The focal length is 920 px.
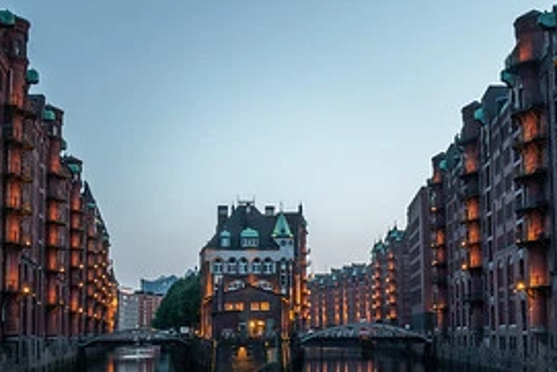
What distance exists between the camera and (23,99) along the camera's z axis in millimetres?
69021

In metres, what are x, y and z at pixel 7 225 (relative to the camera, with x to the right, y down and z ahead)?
(-19.18, 2.80, 65.68)

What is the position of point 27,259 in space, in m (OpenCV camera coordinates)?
(-20.74, 6.16, 76.70)

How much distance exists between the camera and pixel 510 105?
244ft

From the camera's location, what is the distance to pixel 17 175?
6588 centimetres

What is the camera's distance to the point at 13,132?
218ft

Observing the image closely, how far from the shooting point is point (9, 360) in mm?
65306

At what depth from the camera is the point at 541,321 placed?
62.9 m

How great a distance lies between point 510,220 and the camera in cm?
7493

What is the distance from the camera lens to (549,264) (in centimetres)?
6250

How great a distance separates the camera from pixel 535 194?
2524 inches

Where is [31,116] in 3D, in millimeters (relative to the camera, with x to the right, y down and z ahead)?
(-18411, -5179, 69711)
